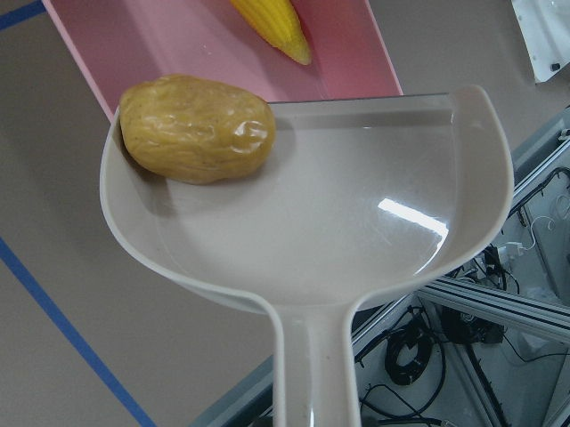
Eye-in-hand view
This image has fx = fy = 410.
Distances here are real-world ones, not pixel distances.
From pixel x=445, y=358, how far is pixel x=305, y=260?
63.4 inches
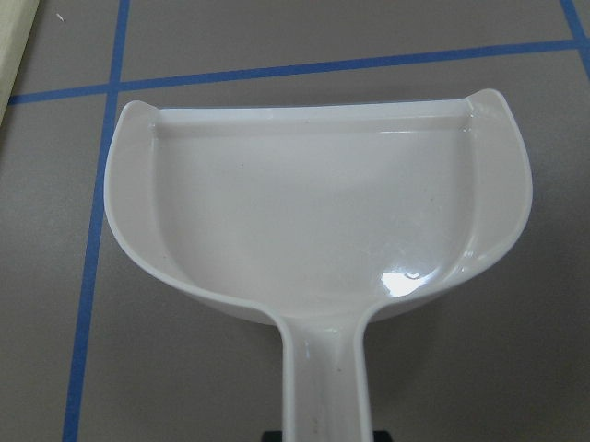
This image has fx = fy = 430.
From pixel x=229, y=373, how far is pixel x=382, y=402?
3.9 inches
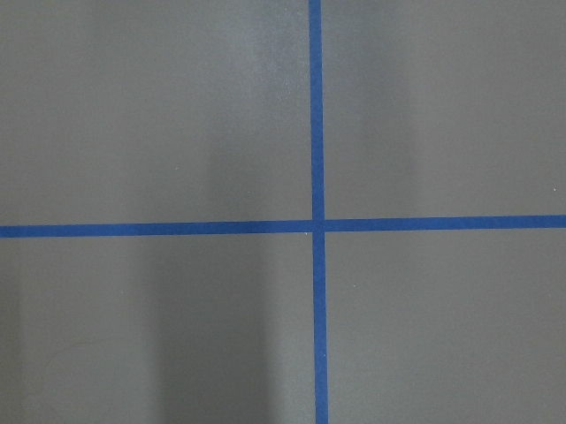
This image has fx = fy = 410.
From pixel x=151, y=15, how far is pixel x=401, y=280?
11.9 inches
